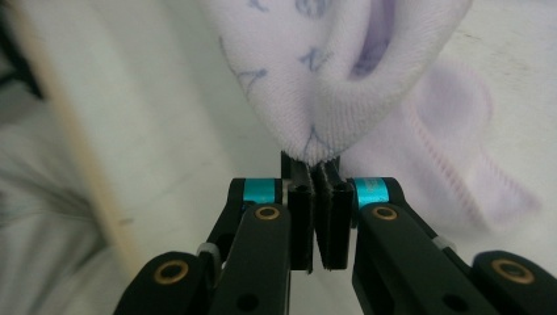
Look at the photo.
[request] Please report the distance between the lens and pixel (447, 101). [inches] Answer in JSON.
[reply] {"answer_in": 6}
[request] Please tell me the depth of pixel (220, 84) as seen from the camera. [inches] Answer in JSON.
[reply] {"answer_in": 7}
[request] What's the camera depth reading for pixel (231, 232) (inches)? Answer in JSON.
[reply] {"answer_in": 3}
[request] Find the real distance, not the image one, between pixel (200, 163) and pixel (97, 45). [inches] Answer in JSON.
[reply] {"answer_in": 6}
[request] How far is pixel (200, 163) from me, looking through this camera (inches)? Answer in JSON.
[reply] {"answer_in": 6}
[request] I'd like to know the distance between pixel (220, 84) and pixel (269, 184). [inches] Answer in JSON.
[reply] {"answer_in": 5}
